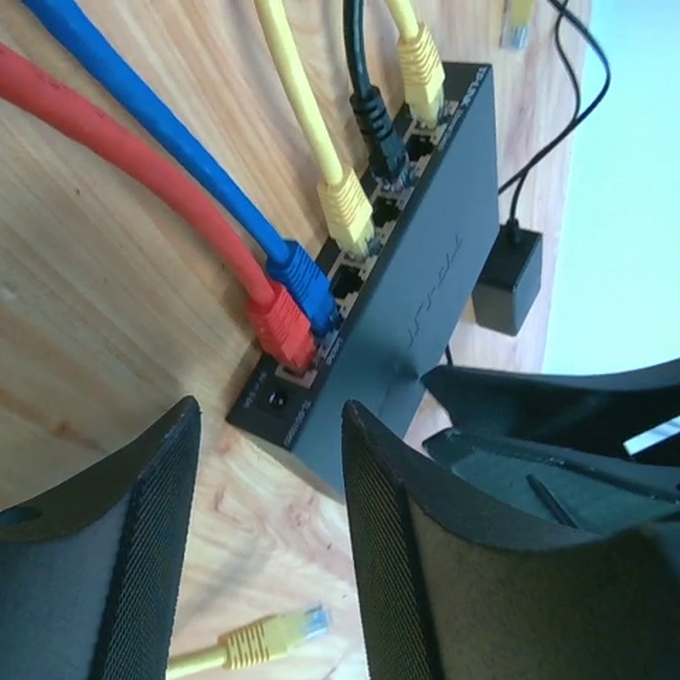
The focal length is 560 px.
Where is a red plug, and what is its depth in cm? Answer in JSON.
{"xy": [281, 325], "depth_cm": 14.9}
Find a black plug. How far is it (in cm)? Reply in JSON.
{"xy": [507, 289], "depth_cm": 34.1}
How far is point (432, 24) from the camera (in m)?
0.21
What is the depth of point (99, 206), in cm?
11.1
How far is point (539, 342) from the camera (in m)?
0.73
